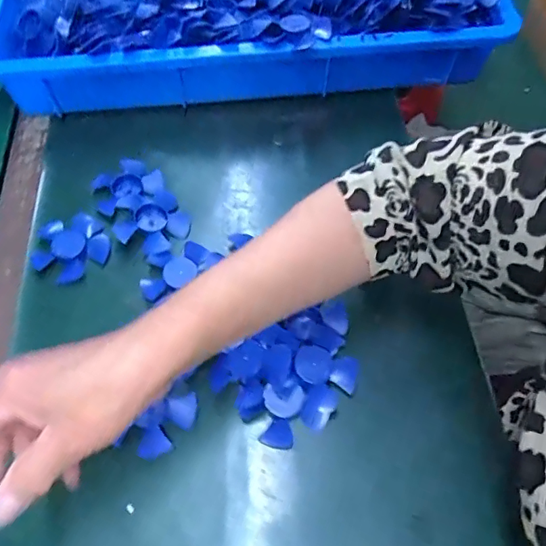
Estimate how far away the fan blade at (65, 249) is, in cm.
46.8
